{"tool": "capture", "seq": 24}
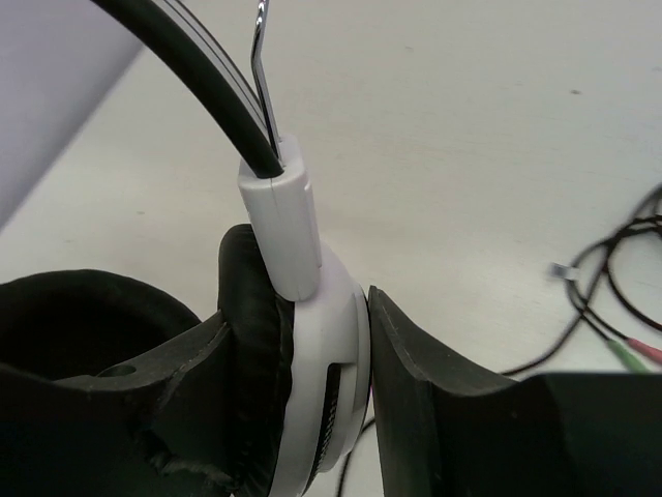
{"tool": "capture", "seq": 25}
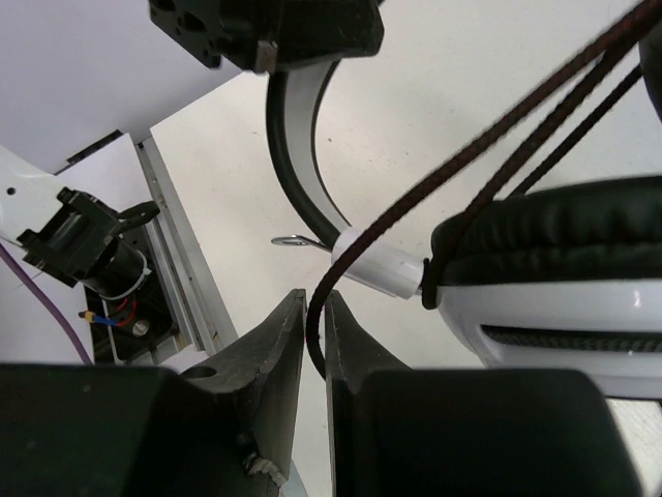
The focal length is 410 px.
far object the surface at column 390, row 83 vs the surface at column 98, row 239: the surface at column 390, row 83
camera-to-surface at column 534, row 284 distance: 9.6 cm
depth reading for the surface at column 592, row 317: 8.9 cm
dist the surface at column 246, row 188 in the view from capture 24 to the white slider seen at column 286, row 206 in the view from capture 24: 1.1 cm
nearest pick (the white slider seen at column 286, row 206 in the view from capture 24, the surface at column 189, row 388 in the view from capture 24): the surface at column 189, row 388 in the view from capture 24
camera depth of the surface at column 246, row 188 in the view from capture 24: 9.9 cm
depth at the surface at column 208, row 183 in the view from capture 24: 52.3 cm
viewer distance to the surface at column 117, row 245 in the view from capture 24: 52.6 cm
